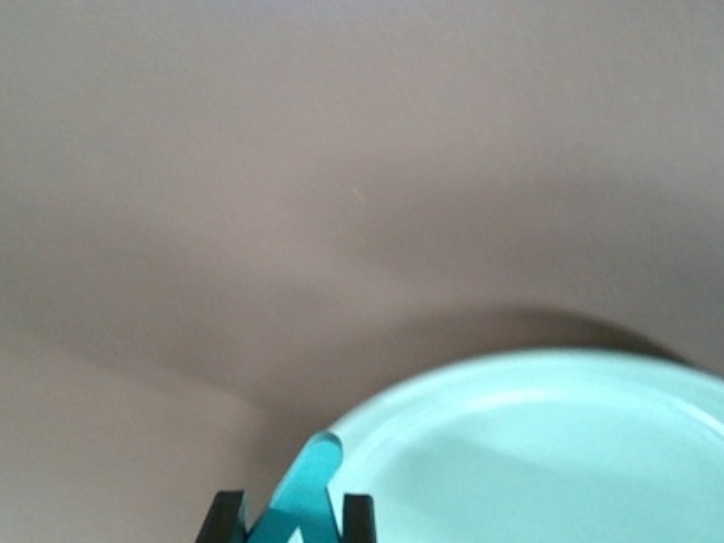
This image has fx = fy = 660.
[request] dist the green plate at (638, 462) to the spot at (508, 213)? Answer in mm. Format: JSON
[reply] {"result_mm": 91}
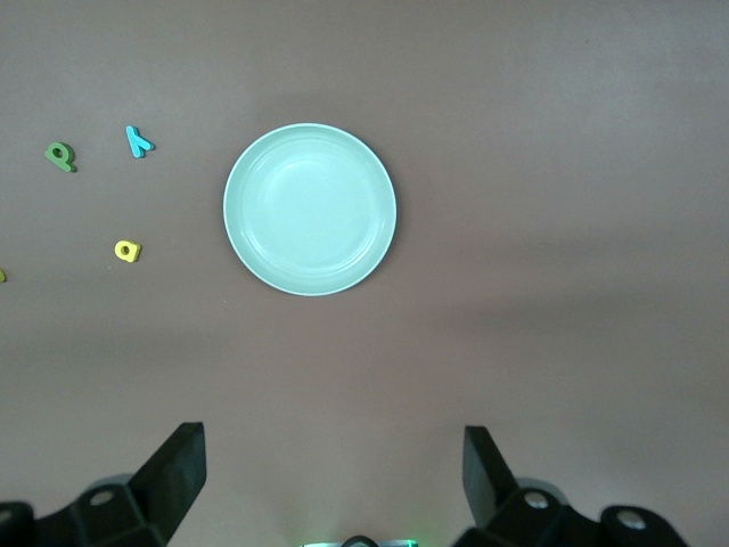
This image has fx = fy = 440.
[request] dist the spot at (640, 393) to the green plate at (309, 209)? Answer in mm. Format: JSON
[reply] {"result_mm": 513}
